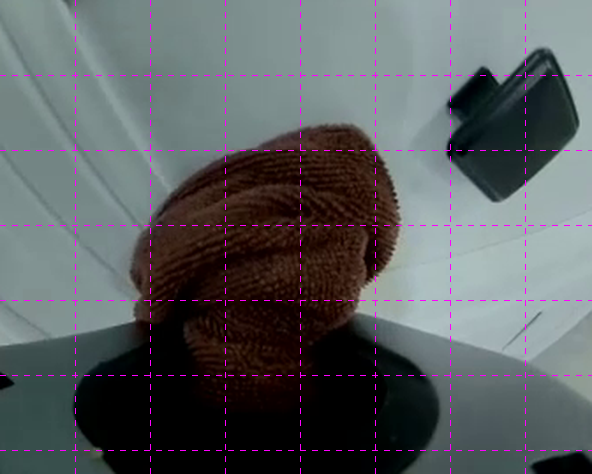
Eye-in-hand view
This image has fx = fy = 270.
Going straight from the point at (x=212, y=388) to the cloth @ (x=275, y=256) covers 0.047 metres.
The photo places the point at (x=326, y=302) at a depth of 0.076 metres.
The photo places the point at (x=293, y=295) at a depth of 0.073 metres.
